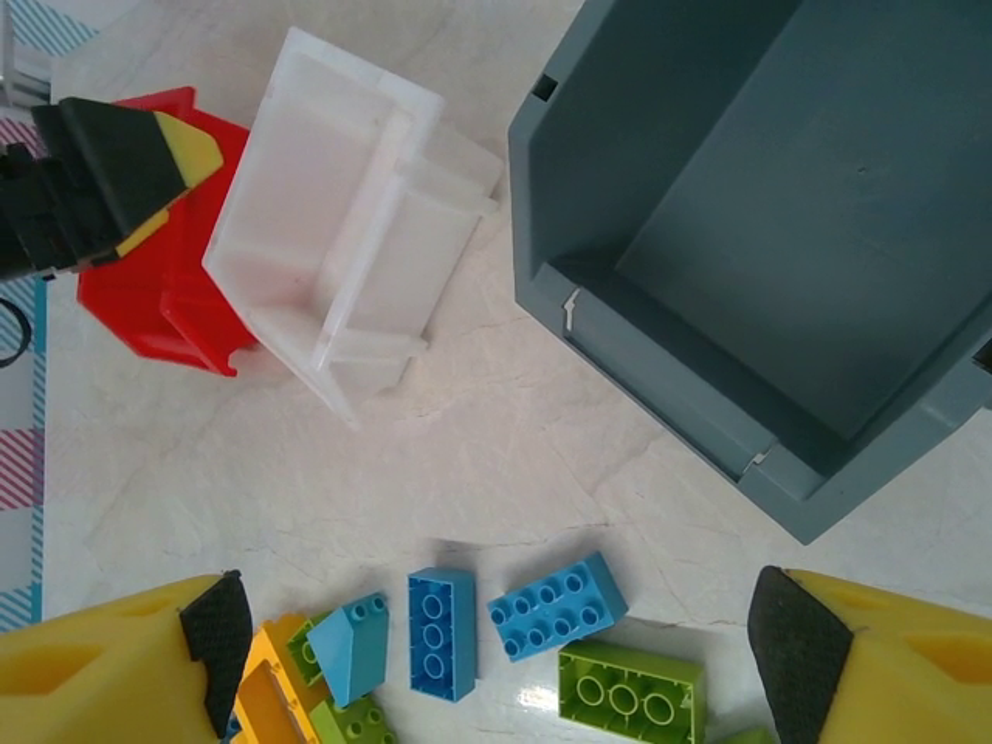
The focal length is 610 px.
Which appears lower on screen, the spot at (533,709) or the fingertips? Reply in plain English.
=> In the photo, the spot at (533,709) appears lower than the fingertips.
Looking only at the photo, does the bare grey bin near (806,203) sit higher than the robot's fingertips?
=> Yep.
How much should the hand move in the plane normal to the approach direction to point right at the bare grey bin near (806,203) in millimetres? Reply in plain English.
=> 130 millimetres right and 25 millimetres up, then it's aligned.
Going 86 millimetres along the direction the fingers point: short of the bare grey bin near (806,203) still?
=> yep
